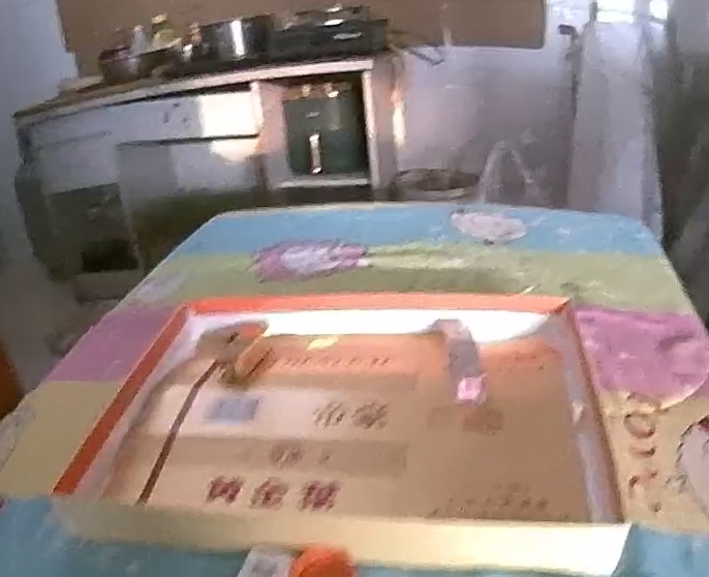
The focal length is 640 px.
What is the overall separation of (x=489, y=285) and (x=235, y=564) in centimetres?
35.0

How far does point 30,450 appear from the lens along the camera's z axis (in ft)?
1.29

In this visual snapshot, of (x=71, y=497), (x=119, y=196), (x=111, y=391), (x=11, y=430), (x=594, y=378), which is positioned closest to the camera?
(x=71, y=497)

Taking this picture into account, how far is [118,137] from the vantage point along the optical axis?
75.79 inches

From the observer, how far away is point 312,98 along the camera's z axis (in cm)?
189.2

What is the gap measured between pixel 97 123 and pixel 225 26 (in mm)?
509

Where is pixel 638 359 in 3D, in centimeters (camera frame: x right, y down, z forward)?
(21.1, 4.3, 44.2)

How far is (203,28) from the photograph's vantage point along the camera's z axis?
1.87 m

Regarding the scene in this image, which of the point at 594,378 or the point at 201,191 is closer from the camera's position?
the point at 594,378

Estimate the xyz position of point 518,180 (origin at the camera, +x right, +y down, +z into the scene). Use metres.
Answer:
(0.381, -0.267, 1.465)

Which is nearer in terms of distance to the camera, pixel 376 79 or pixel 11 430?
pixel 11 430

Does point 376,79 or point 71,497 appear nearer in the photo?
point 71,497

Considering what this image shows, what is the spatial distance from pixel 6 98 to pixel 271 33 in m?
1.43

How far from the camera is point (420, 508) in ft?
1.05

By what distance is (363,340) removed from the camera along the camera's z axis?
482 mm

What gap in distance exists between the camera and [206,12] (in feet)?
7.18

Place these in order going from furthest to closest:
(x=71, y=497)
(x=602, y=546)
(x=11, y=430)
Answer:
(x=11, y=430), (x=71, y=497), (x=602, y=546)

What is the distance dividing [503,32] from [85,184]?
4.919 feet

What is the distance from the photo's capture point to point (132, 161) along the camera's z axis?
6.661 feet

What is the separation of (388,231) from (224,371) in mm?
317

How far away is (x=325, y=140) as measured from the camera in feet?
6.33

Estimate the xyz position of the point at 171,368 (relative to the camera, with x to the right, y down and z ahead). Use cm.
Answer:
(-13.7, 5.7, 46.1)

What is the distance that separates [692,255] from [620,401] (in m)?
1.33
